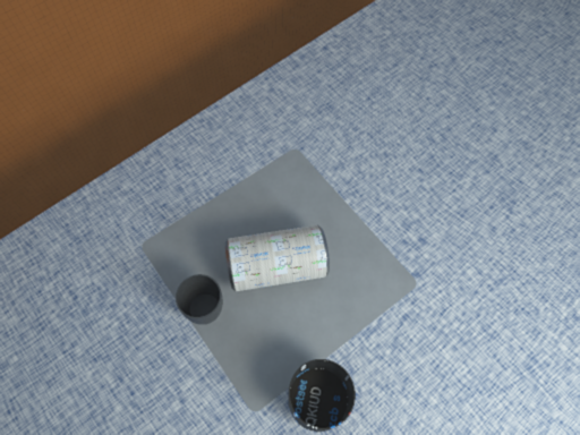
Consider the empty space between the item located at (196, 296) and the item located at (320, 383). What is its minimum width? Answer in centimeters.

11.4

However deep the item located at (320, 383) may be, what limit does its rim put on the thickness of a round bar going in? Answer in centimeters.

6.8

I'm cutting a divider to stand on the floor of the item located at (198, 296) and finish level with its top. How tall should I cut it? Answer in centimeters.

5.3

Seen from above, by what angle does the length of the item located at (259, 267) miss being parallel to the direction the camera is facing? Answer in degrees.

78

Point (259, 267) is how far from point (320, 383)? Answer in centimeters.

15.2

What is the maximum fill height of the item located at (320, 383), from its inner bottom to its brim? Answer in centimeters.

5.4

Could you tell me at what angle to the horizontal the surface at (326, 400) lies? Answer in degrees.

0

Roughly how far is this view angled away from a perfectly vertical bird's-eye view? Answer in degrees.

26

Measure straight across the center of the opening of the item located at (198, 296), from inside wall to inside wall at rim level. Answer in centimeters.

5.0

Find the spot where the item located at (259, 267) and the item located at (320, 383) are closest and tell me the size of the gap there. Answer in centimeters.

10.1

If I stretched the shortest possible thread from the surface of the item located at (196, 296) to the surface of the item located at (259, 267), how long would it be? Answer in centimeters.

1.3

